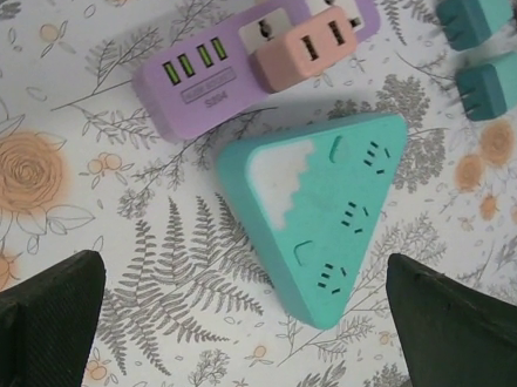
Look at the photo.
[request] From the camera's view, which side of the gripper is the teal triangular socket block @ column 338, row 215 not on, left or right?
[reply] left
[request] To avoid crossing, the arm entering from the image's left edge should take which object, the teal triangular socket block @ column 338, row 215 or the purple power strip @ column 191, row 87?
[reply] the purple power strip
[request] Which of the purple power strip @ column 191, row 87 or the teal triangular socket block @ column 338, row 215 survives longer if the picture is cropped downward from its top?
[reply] the teal triangular socket block
